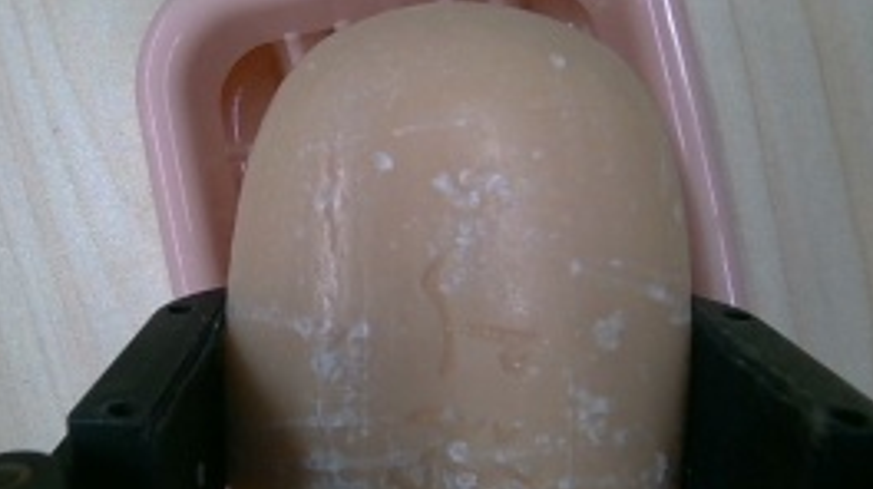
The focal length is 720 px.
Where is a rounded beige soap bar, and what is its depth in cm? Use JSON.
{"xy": [457, 312], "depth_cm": 7.1}
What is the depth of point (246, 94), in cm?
11.4
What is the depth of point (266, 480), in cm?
7.9
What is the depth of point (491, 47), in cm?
7.6
